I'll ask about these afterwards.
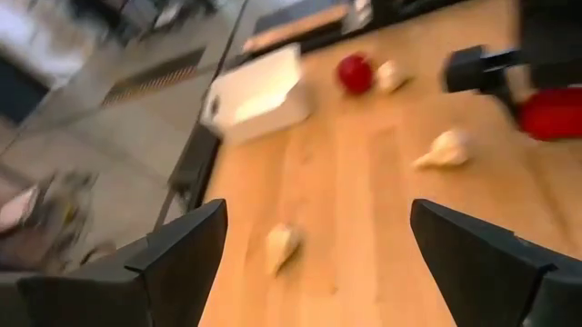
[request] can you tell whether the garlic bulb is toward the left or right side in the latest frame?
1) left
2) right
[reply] 2
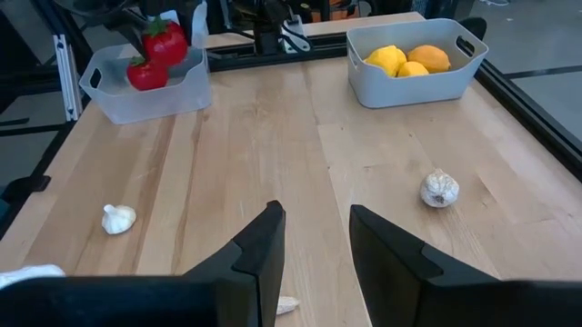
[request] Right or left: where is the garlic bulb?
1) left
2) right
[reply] 2
